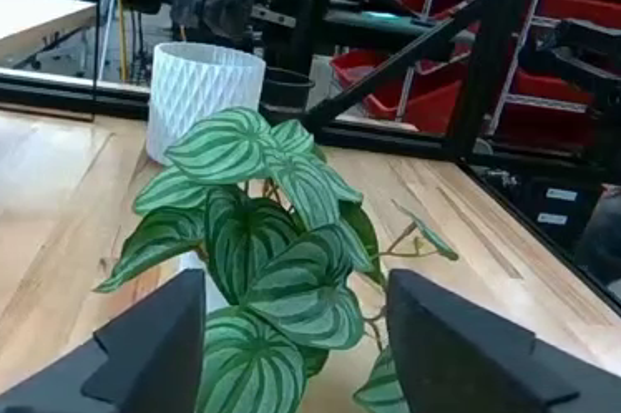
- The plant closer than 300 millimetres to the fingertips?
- yep
